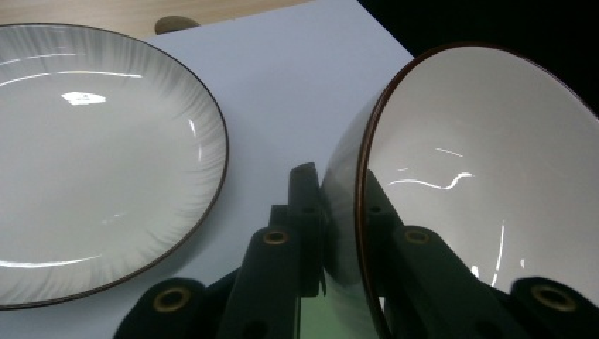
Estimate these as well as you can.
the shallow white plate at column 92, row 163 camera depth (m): 0.196
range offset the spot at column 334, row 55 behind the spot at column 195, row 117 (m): 0.122
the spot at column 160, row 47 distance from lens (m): 0.263
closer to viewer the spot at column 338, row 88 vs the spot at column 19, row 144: spot at column 19, row 144
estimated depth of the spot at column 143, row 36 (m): 0.293
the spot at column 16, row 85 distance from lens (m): 0.196
